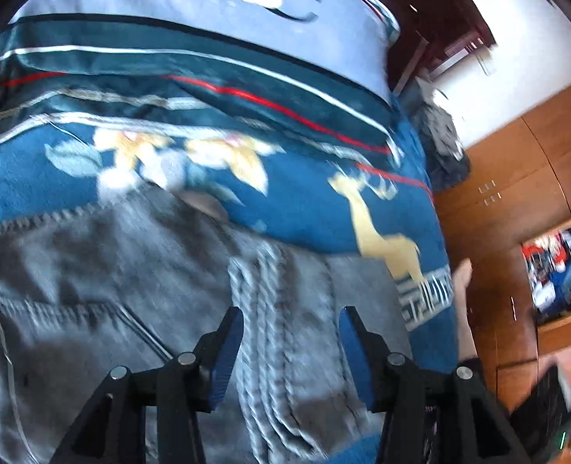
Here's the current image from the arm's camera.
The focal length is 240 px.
1. What depth does the camera see the blue blanket at pixel column 302, row 207 at?
The camera is 9.3 inches from the blue blanket at pixel column 302, row 207.
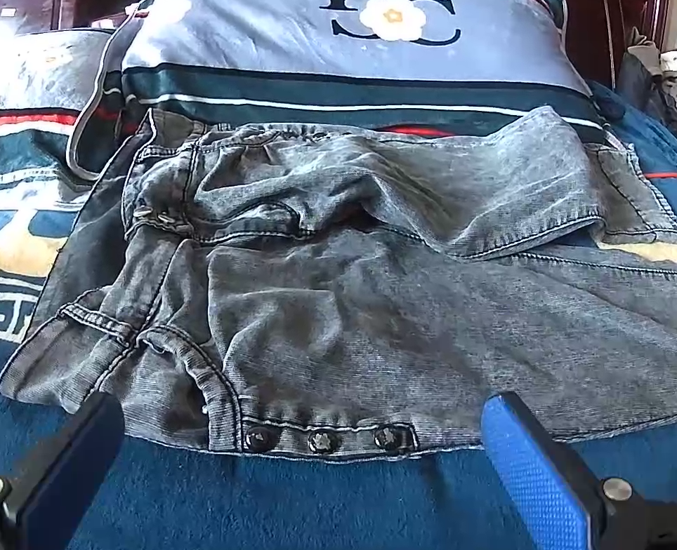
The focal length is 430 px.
2. What depth does the camera see the blue bed cover at pixel column 280, row 532 at?
The camera is 6.7 inches from the blue bed cover at pixel column 280, row 532.
